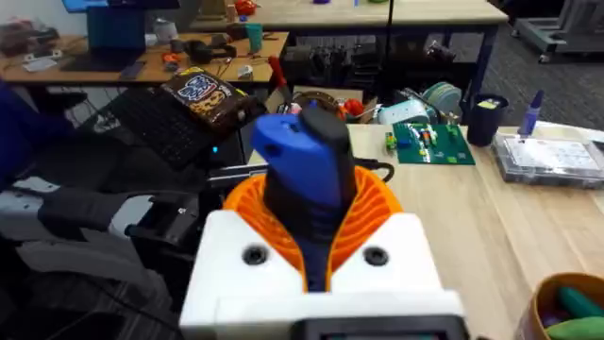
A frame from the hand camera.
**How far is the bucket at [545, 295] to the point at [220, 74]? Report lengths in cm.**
142.3 cm.

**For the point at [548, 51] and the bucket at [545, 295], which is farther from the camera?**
The point at [548, 51].

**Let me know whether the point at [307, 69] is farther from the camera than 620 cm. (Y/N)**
N.

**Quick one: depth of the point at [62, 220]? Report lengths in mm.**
390 mm.

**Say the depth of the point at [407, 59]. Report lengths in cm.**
234.4 cm.

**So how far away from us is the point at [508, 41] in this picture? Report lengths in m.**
3.917 m.

